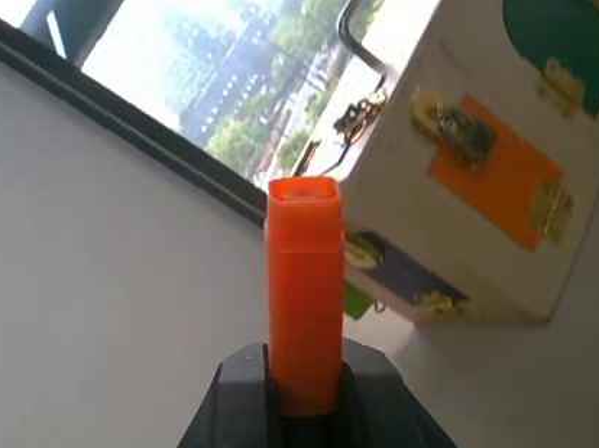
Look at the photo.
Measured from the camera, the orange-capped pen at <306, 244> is 8.0 cm away.
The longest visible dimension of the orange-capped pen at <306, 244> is 3.5 cm.
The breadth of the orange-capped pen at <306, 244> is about 1.0 cm.
